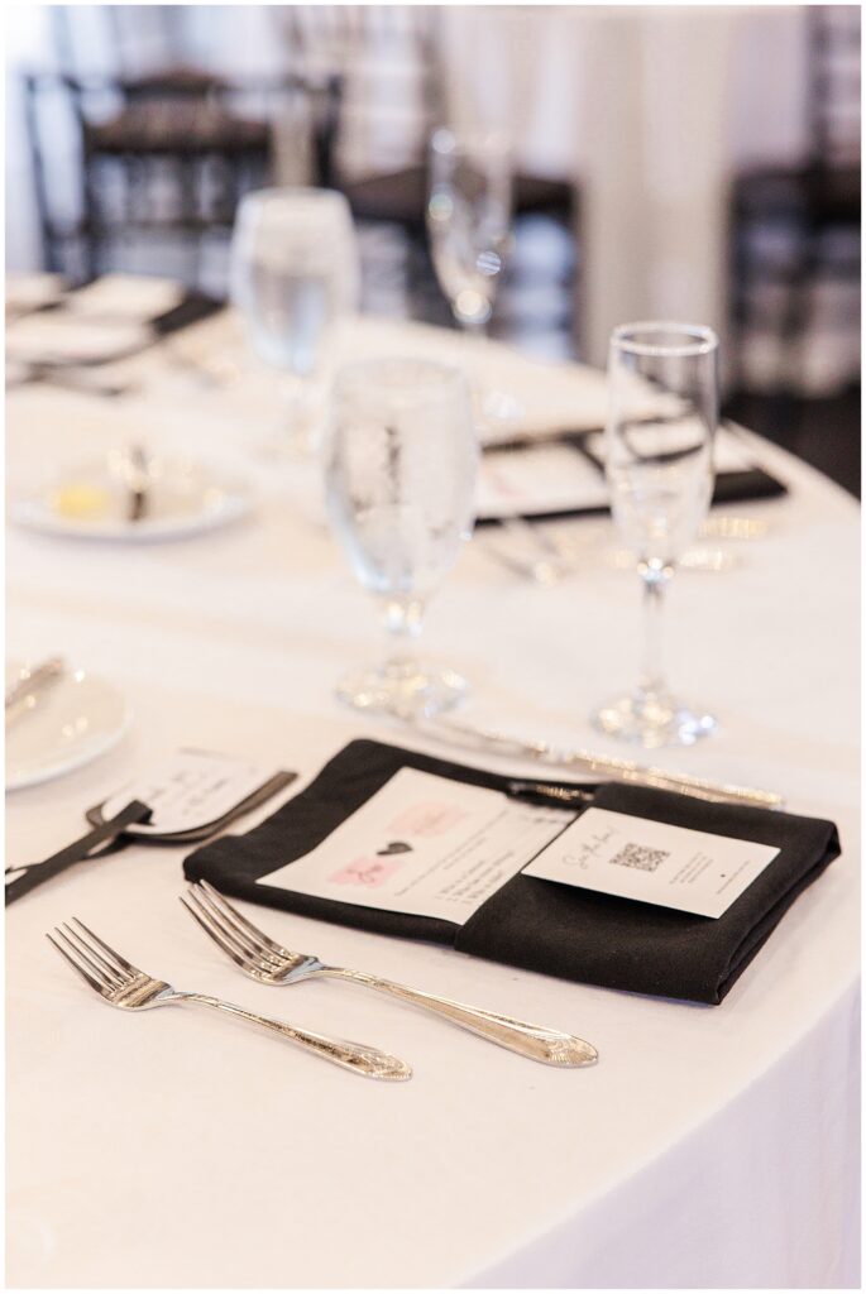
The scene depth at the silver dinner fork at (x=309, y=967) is 1.07 metres.
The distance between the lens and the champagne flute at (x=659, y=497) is 1.27 metres.
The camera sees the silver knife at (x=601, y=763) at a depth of 1.25 metres.
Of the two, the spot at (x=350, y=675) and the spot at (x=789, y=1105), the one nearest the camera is the spot at (x=789, y=1105).
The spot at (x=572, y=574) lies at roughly 1.53 metres from the camera.
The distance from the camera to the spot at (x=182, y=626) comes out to 1.47 metres.
